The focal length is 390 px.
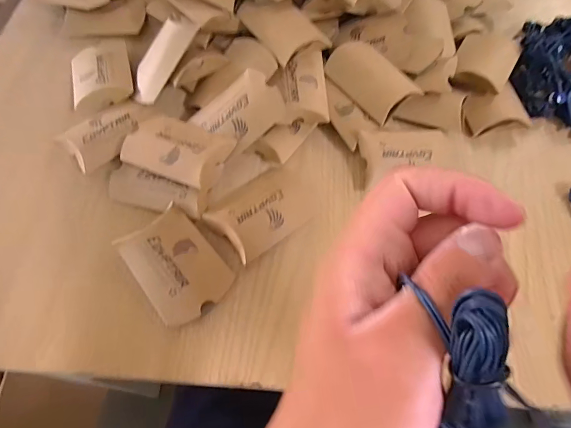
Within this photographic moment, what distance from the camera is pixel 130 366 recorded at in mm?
267

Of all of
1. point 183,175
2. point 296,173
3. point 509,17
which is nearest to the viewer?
point 183,175

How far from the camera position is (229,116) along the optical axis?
1.103ft

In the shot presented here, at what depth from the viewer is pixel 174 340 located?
276mm

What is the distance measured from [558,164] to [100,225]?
413mm

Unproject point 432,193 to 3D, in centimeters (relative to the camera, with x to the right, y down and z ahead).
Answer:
(5.6, -0.8, 14.7)

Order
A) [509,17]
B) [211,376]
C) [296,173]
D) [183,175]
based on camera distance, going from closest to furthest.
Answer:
[211,376] → [183,175] → [296,173] → [509,17]

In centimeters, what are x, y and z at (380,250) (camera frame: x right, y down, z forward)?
(3.4, 1.3, 13.9)

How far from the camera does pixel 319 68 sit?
0.370 meters

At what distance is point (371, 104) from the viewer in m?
0.360

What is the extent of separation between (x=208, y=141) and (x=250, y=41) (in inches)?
4.37

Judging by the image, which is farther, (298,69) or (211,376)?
(298,69)

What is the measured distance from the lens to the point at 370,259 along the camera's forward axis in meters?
0.135

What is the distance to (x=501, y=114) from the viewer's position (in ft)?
1.218

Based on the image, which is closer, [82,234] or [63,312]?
[63,312]

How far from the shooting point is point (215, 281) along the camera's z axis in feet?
0.946

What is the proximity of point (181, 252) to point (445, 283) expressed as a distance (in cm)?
21.2

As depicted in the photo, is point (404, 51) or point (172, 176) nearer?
point (172, 176)

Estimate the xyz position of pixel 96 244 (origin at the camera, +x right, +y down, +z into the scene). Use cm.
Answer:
(-15.4, 2.5, 31.5)

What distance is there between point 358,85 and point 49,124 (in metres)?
0.286

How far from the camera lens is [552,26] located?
0.427m

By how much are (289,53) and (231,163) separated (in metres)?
0.112

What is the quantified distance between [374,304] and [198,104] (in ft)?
0.946
